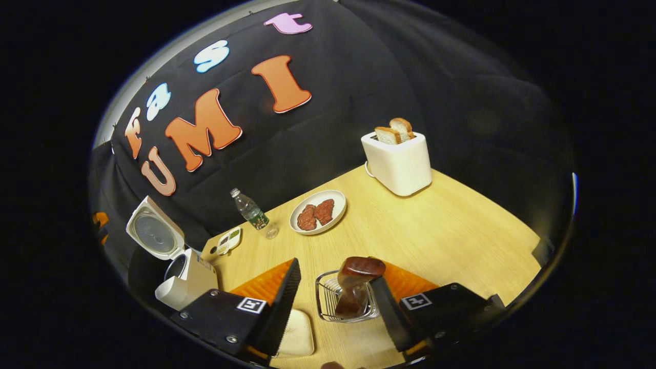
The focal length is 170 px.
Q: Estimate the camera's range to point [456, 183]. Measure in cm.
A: 34
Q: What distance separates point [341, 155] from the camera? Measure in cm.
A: 68
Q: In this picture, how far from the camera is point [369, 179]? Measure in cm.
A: 57
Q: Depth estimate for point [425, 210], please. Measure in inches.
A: 13
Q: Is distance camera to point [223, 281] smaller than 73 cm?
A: Yes
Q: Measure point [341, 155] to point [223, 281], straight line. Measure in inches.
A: 28
